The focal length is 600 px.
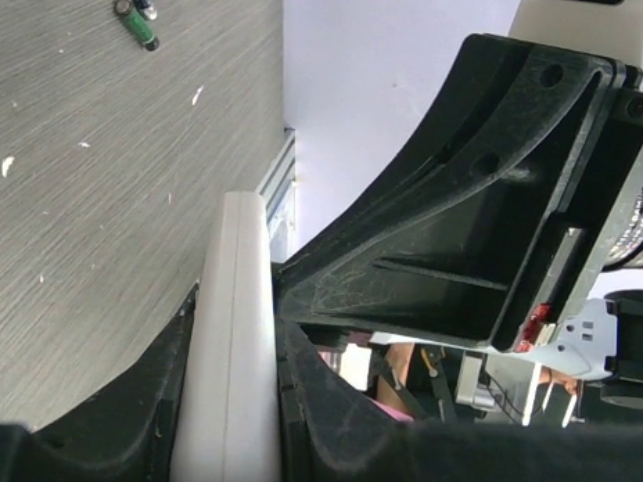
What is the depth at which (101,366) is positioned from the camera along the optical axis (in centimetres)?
35.5

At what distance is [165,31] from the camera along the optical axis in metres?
0.393

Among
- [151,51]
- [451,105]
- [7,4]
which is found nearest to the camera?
[451,105]

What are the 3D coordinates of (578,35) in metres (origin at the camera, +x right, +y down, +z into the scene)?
(0.083, -0.068, 0.210)

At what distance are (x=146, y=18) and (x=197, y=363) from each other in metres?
0.309

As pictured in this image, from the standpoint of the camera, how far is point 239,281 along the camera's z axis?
13.0 cm

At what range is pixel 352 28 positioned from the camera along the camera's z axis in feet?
2.358

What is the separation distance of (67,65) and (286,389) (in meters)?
0.252

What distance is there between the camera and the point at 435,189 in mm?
195

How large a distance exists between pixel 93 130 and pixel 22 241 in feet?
0.266

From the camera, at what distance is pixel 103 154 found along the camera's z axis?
0.331m

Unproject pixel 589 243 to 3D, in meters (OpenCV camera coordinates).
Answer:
(0.085, 0.001, 0.205)

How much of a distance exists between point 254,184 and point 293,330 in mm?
540

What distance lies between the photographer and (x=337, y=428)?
76 mm

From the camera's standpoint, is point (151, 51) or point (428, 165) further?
point (151, 51)

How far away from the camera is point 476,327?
220 mm

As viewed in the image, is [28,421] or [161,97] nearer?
[28,421]

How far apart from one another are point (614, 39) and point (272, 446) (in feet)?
0.585

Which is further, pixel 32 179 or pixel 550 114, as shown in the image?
pixel 32 179

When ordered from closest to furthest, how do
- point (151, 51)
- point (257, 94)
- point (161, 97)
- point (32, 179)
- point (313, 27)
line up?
1. point (32, 179)
2. point (151, 51)
3. point (161, 97)
4. point (257, 94)
5. point (313, 27)

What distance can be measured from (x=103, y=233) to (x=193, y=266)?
16.2cm

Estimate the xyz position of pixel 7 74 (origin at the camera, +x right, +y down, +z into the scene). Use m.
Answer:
(-0.135, -0.072, 0.242)

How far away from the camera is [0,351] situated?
0.257m
